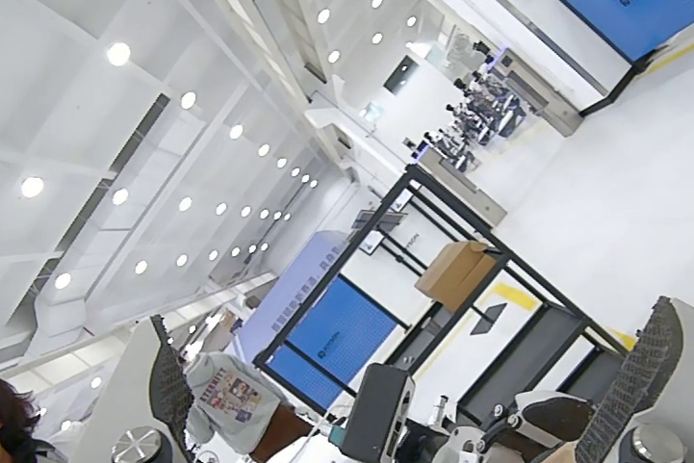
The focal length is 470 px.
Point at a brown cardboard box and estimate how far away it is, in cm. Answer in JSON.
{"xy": [460, 263], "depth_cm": 142.5}
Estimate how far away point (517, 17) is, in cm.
375.3
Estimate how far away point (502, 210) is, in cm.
424.0
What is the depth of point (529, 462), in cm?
34.5
